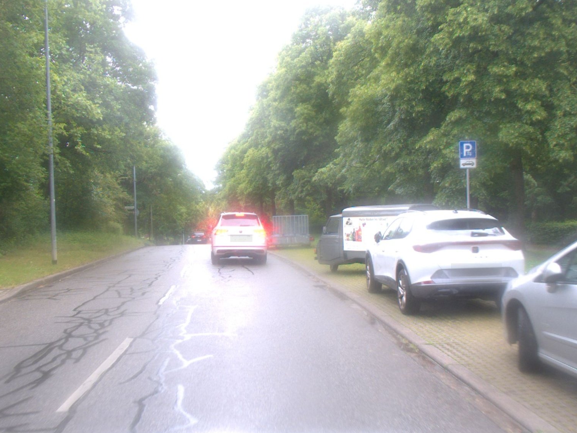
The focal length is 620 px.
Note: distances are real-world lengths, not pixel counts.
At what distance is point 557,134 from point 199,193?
195ft

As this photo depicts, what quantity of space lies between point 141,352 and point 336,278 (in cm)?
864

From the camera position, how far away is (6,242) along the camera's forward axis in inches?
876

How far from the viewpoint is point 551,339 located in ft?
18.5

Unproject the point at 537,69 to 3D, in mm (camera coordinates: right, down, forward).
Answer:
(6675, -3754, 16717)

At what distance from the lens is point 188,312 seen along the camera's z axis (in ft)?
32.6

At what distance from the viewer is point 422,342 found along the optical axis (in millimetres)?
7499

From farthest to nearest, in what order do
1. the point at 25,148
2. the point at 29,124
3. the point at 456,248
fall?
the point at 29,124
the point at 25,148
the point at 456,248

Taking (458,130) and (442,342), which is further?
(458,130)

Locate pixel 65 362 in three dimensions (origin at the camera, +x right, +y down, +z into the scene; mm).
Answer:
(-2428, 1514, 6672)

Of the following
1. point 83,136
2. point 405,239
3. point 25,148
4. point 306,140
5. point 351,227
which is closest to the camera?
point 405,239

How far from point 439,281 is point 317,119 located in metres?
33.2

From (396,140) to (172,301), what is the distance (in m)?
10.0

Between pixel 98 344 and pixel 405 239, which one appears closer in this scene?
pixel 98 344

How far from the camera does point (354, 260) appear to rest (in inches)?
634

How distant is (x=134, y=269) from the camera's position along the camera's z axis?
19162mm

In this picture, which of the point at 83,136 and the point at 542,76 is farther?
the point at 83,136

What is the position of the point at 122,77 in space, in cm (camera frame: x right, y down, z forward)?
(-906, -722, 3329)

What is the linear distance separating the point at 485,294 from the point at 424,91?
33.0ft

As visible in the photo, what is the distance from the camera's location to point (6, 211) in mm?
21742

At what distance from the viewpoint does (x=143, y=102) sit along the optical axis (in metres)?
30.7

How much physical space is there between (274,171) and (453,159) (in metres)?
31.9

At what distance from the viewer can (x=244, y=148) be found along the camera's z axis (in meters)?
56.0
